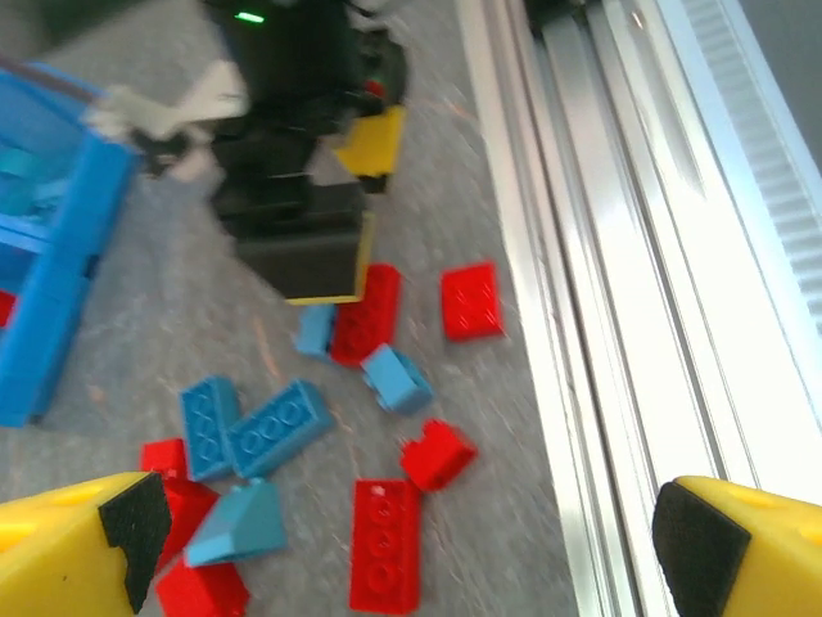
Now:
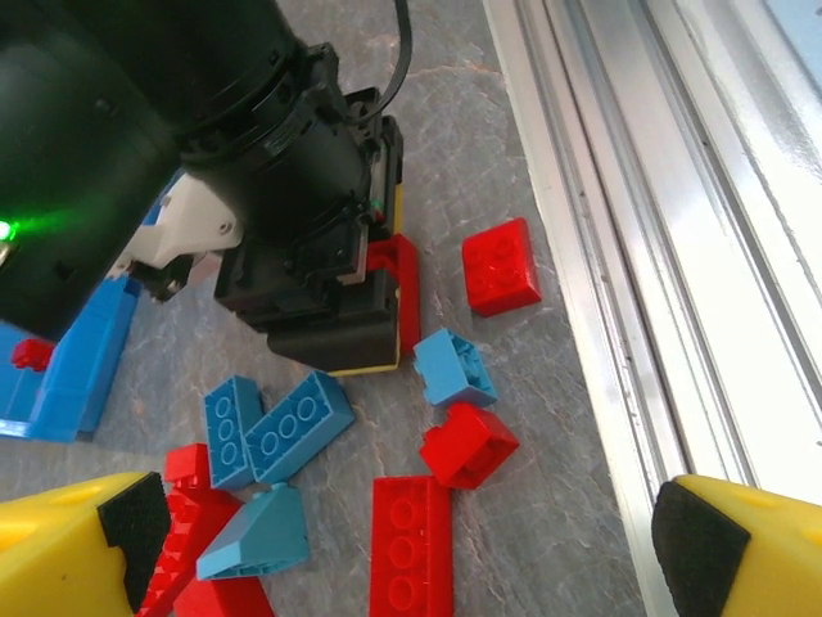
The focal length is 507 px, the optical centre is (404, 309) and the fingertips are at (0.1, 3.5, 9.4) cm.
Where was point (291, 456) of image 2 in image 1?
[272, 455]
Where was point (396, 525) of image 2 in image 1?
[375, 520]
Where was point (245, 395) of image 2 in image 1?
[224, 394]
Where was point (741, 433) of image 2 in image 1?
[652, 454]
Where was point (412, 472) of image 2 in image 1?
[386, 474]
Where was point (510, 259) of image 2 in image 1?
[482, 297]
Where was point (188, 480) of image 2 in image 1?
[166, 472]
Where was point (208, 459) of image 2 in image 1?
[186, 453]
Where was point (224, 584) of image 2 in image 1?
[205, 569]
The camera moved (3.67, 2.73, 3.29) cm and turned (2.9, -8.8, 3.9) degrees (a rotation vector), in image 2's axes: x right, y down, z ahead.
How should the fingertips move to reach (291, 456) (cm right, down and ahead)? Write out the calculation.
In image 1: (272, 455)
Lens distortion: small
Without the rotation = (272, 455) rotated by (-2.9, 8.8, -3.9) degrees = (362, 485)
Shift in x = 362 - 291 = 71 px
Pixels from centre = 362 - 404 = -42 px
Depth = (focal length * move right - pixels from centre * move ahead) / shift = (507 * 3.67 - (-42) * 3.29) / 71 = (1860.69 - (-138.18)) / 71 = 1998.87 / 71 = 28.2 cm
Right of the camera = (x - centre x) * depth / focal length = (291 - 404) * 28.2 / 507 = -6.3 cm
Down from the camera = (y - centre y) * depth / focal length = (456 - 309) * 28.2 / 507 = 8.2 cm
Offset = (right, down, depth) - fingertips = (-6.3, 8.2, 28.2) - (0.1, 3.5, 9.4) = (-6.4, 4.7, 18.8) cm
Between the fingers? no
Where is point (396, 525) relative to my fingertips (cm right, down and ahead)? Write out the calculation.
In image 1: (375, 520)
Lens distortion: small
Without the rotation = (375, 520) rotated by (-2.9, 8.8, -3.9) degrees = (469, 551)
Shift in x = 469 - 396 = 73 px
Pixels from centre = 469 - 404 = 65 px
Depth = (focal length * move right - pixels from centre * move ahead) / shift = (507 * 3.67 - 65 * 3.29) / 73 = (1860.69 - 213.85) / 73 = 1646.84 / 73 = 22.6 cm
Right of the camera = (x - centre x) * depth / focal length = (396 - 404) * 22.6 / 507 = -0.4 cm
Down from the camera = (y - centre y) * depth / focal length = (525 - 309) * 22.6 / 507 = 9.6 cm
Offset = (right, down, depth) - fingertips = (-0.4, 9.6, 22.6) - (0.1, 3.5, 9.4) = (-0.5, 6.1, 13.2) cm
Between the fingers? no
